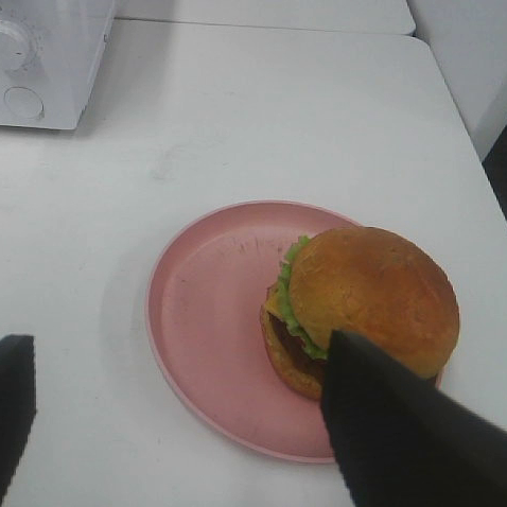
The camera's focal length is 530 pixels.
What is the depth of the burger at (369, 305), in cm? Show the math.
Actual size: about 12.1 cm
Endpoints: (262, 326), (452, 290)
Size in the image = sqrt((452 - 262)^2 + (326 - 290)^2) = 193 px
Depth = focal length * actual size / size in the image = 530 * 12.1 / 193 = 33.2 cm
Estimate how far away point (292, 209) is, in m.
0.448
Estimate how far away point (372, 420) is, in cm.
9.7
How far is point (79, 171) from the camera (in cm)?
50.5
